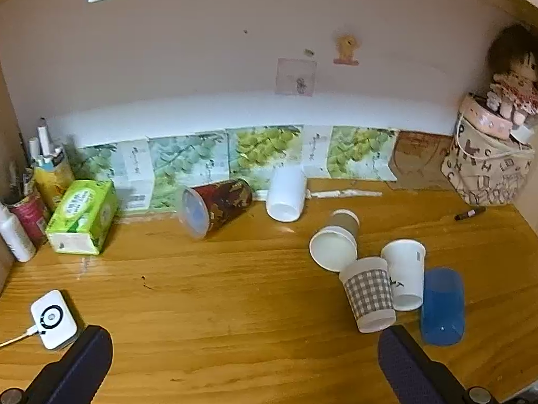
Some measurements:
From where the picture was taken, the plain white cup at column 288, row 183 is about 535 mm away.
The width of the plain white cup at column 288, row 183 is 63 mm.
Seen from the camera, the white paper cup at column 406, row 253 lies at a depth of 410 mm.
